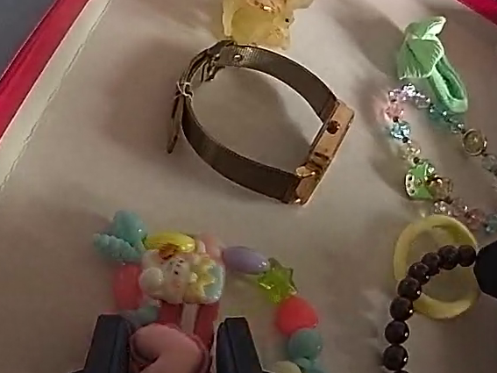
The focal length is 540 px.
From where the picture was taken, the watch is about 16 cm away.
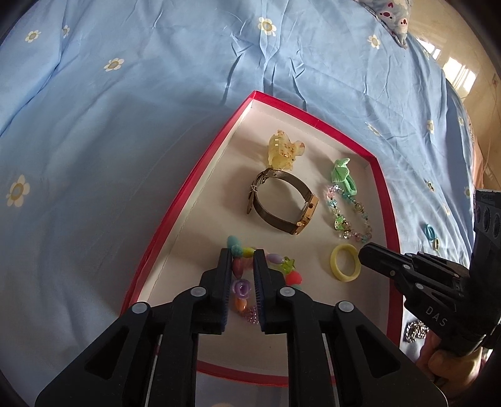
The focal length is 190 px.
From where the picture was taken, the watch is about 15 cm away.
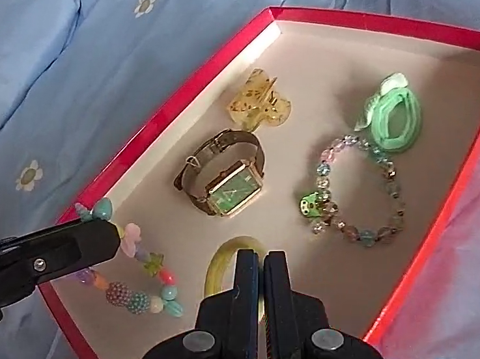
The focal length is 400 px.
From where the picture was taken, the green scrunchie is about 23 cm away.
